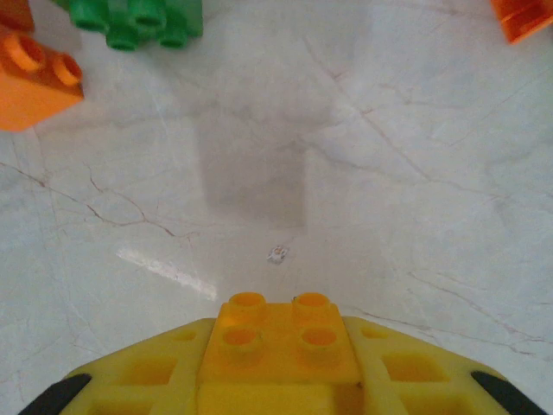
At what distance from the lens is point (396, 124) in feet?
0.353

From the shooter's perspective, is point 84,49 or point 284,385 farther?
point 84,49

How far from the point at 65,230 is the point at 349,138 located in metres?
0.106

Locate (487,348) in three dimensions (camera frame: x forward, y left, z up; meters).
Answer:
(0.113, -0.073, -0.047)

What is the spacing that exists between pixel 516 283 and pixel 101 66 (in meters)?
0.156

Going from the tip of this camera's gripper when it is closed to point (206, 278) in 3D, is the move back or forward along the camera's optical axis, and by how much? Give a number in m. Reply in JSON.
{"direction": "forward", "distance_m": 0.027}

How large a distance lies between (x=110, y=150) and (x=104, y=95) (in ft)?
0.062

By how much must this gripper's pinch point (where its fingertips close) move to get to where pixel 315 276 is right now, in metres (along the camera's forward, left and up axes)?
(0.023, -0.013, 0.012)

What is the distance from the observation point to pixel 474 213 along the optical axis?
0.355ft

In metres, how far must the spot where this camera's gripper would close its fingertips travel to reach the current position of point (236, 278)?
0.032

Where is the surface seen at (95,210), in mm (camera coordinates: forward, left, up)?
(121, 64, -1)

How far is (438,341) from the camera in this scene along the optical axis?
0.376ft

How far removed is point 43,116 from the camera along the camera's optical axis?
116 millimetres

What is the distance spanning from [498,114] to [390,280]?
0.204 feet

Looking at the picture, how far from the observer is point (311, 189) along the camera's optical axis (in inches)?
4.44

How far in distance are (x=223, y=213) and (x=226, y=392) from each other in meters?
0.063

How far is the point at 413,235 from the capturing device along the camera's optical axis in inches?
4.38

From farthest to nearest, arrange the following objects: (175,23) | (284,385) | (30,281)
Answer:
(30,281)
(175,23)
(284,385)

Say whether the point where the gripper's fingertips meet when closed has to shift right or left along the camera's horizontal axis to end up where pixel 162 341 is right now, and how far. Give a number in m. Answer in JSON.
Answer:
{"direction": "left", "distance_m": 0.026}

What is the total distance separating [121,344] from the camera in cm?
12.7

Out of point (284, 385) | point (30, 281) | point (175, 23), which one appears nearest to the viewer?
point (284, 385)

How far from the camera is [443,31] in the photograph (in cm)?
10.3

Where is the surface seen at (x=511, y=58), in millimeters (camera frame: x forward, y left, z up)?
(102, -72, 46)

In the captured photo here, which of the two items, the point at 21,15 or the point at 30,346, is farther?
the point at 30,346

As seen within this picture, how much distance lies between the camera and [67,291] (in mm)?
126

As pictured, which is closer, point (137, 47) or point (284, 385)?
point (284, 385)

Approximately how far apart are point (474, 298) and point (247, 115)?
0.317ft
